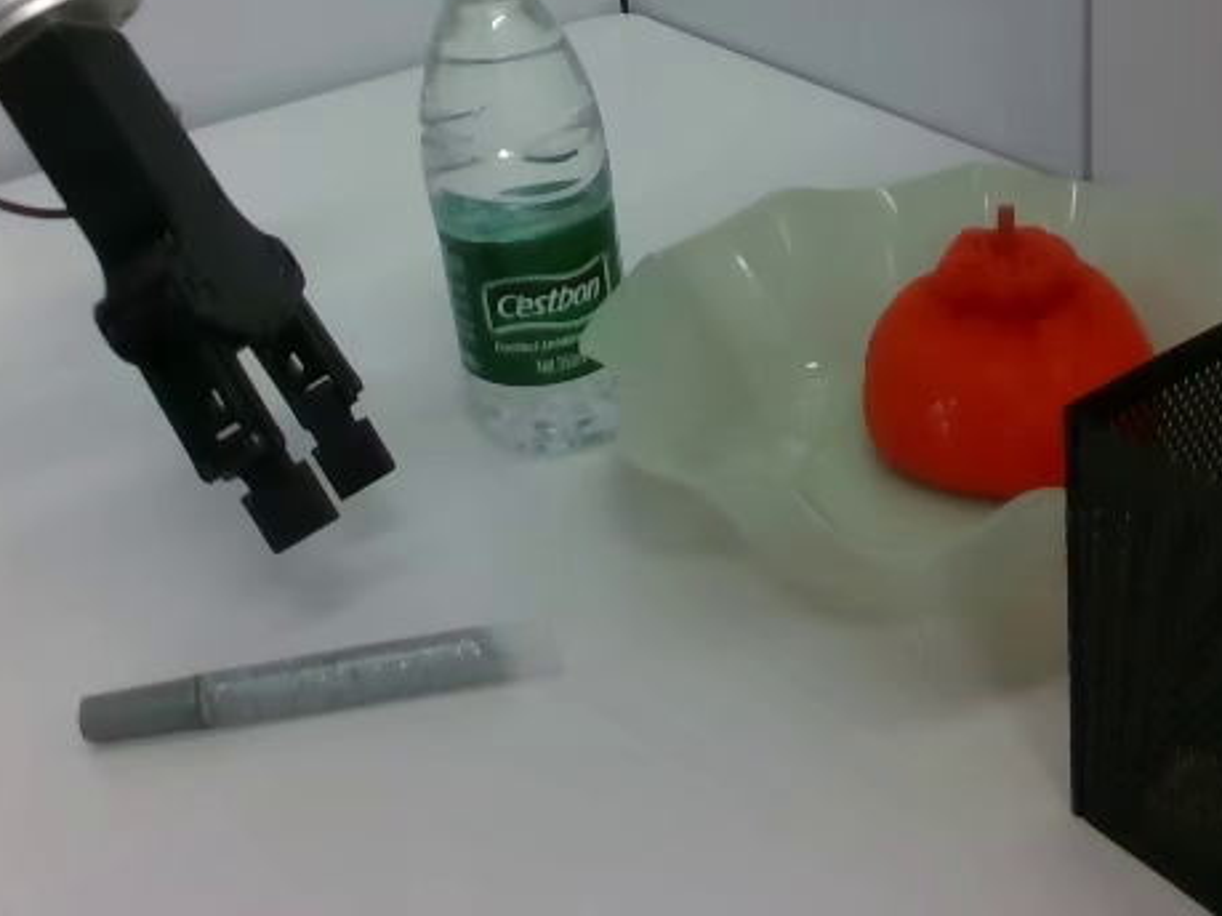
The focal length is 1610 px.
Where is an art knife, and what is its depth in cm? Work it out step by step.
Pixel: (299, 680)
Edges: (81, 724), (546, 645)
Span in the image = sqrt((546 - 81)^2 + (724 - 645)^2) = 472 px
True span ≈ 12.7 cm
Distance = focal length * true span / span in the image = 1610 * 12.7 / 472 = 43.3 cm
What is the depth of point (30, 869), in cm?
40.3
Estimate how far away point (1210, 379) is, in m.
0.348
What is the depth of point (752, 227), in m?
0.563
